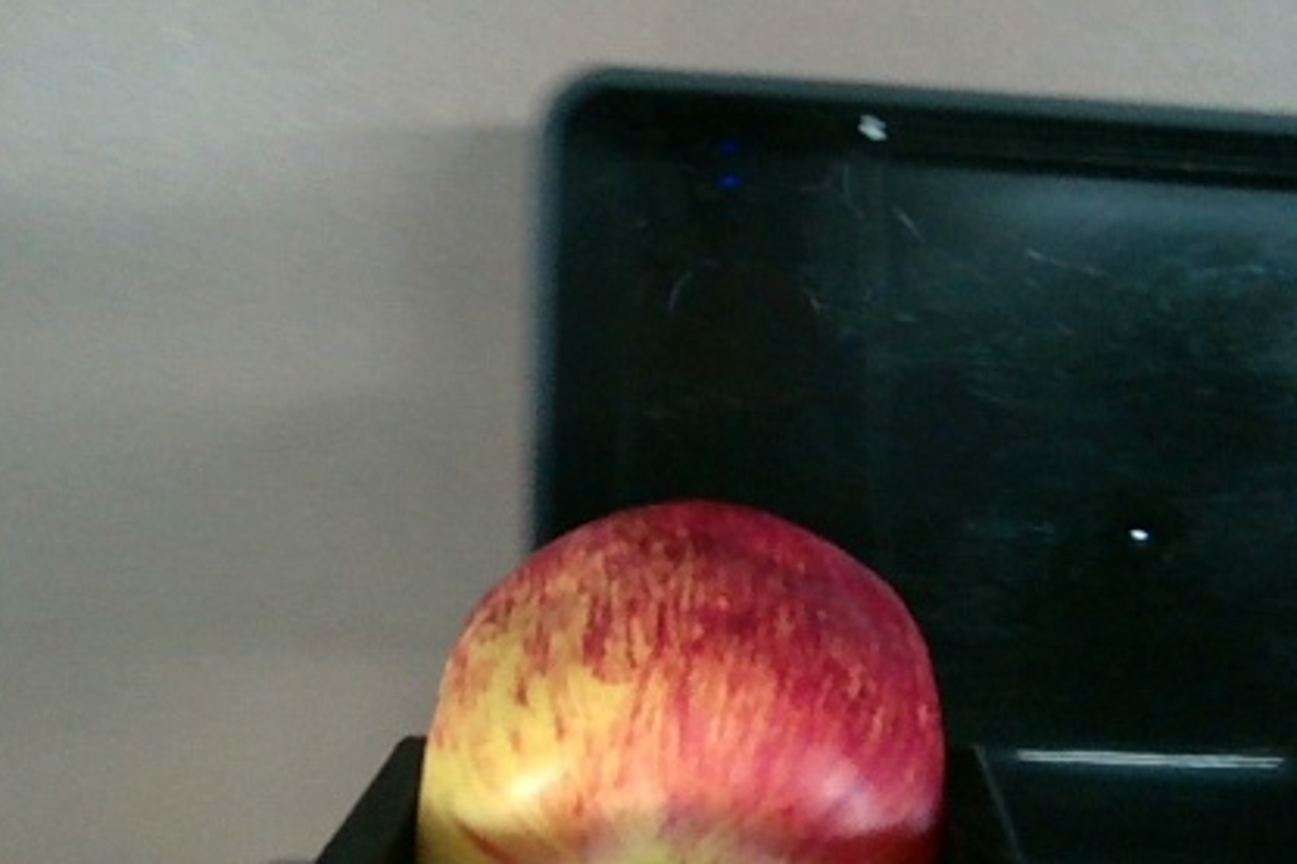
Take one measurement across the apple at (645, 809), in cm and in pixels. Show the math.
Real span ~ 5.9 cm
Endpoints: (419, 809), (943, 809)
Span in pixels = 943 - 419 = 524 px
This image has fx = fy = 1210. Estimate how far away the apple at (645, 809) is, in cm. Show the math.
Distance = focal length * real span / span in pixels = 1210 * 5.9 / 524 = 13.6 cm
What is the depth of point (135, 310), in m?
0.34
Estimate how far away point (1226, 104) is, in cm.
32.9
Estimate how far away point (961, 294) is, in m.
0.34
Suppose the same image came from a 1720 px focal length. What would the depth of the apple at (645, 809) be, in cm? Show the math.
Distance = focal length * real span / span in pixels = 1720 * 5.9 / 524 = 19.4 cm
